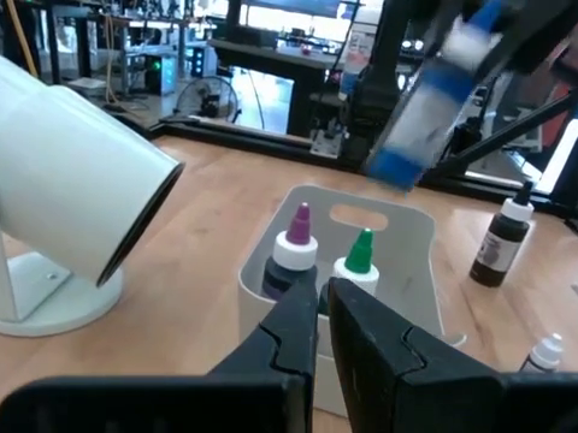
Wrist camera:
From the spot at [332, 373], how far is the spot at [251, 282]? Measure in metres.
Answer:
0.078 m
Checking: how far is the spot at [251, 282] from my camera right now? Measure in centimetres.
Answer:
26.2 cm
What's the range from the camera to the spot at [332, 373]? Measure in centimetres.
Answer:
24.0 cm
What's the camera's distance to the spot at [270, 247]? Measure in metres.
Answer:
0.304 m
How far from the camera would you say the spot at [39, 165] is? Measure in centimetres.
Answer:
22.3 cm
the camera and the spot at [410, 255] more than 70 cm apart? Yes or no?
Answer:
no
